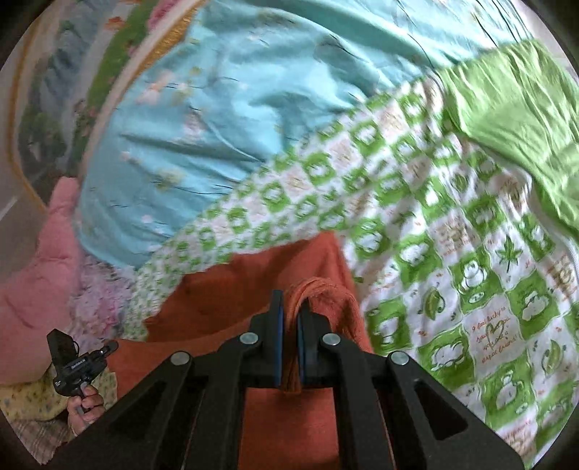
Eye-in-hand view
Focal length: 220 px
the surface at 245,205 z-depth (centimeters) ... 35.4
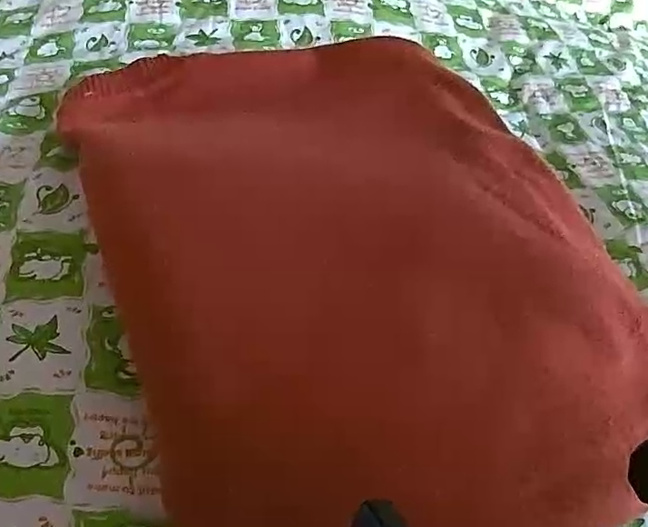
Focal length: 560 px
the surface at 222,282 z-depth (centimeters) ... 20.0
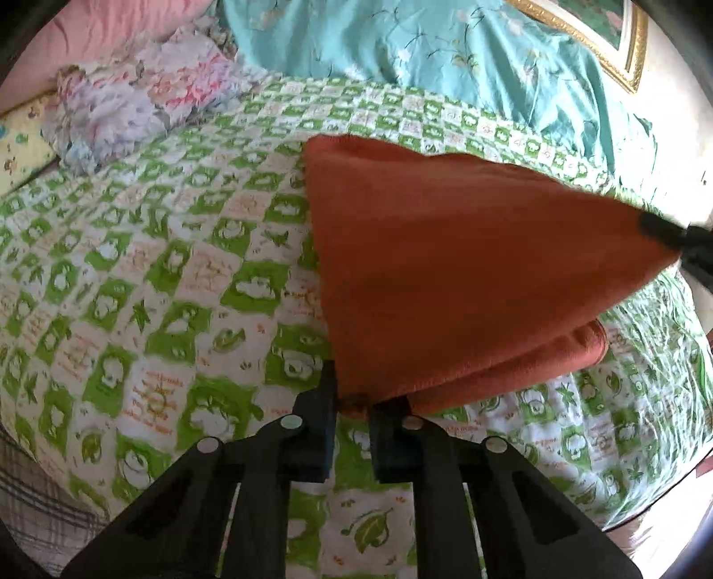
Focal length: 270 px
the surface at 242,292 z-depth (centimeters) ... 16.3
